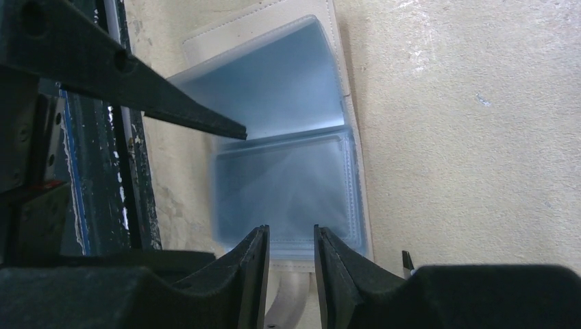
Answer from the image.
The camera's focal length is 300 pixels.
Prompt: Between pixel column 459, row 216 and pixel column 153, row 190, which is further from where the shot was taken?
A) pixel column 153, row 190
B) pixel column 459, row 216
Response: A

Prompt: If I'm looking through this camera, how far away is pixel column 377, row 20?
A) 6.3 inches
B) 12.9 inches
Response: A

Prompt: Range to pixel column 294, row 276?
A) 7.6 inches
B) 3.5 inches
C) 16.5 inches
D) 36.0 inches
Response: A

